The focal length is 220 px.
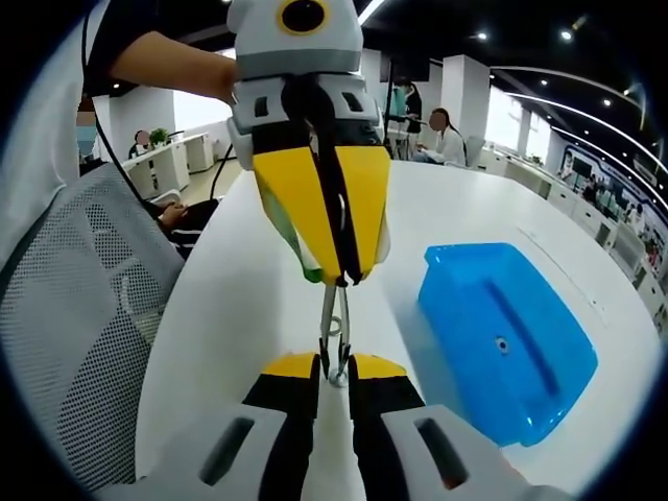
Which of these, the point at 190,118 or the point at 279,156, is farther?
the point at 190,118

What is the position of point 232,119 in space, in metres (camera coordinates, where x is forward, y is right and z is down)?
(0.083, -0.050, -0.065)

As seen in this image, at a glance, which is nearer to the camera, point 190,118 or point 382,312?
point 382,312

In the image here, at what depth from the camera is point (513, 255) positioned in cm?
17.8

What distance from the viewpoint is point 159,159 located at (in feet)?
7.052

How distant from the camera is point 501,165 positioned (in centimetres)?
216.2

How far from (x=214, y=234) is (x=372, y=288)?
0.723 ft

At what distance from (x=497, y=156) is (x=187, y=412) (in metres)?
3.487

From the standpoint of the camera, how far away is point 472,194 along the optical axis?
0.468 meters

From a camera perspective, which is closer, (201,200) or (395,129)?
(395,129)

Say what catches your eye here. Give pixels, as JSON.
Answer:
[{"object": "tweezers", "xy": [334, 313]}]

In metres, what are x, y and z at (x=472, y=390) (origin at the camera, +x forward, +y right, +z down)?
(0.106, 0.091, 0.091)

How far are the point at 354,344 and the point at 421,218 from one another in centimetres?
24.6

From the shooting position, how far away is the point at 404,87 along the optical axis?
1.362 meters

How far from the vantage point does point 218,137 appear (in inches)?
133.58

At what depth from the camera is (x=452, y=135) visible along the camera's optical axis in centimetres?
168.9

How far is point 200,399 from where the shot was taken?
0.347 ft

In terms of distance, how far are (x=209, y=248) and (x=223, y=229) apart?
48 millimetres
